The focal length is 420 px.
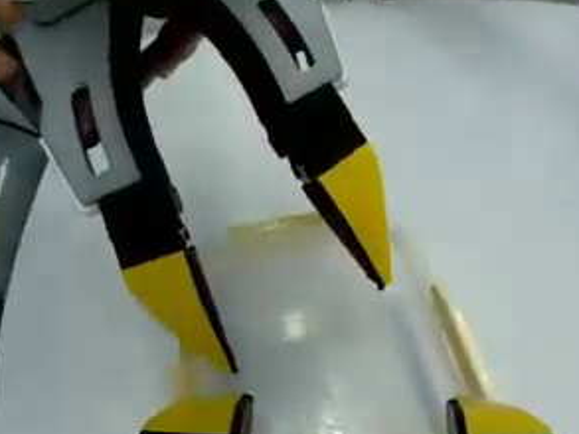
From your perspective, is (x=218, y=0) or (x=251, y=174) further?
(x=251, y=174)

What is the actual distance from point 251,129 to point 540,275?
0.898 ft

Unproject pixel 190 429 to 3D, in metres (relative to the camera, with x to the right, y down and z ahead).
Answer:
(-0.024, 0.050, 0.088)

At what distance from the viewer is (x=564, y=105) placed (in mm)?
381

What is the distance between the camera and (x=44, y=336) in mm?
250

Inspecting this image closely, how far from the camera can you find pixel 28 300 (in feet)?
0.890

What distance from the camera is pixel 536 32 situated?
1.744 ft

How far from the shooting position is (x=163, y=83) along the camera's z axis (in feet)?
1.553

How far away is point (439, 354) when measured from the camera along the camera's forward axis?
0.217 meters

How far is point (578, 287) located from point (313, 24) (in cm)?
24.1

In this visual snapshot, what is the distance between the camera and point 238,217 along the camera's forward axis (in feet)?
1.003

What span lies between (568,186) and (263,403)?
29.0cm

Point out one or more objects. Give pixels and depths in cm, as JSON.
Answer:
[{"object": "yellow latch", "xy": [457, 340], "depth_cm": 22.0}, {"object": "container", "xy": [342, 429], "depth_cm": 19.6}]

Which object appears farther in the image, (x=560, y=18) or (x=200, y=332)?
(x=560, y=18)

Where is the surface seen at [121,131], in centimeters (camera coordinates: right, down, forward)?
(-4.9, -2.4, 11.3)

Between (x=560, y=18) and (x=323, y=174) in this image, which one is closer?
(x=323, y=174)

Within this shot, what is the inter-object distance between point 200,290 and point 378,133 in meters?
0.279

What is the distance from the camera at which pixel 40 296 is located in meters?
0.273
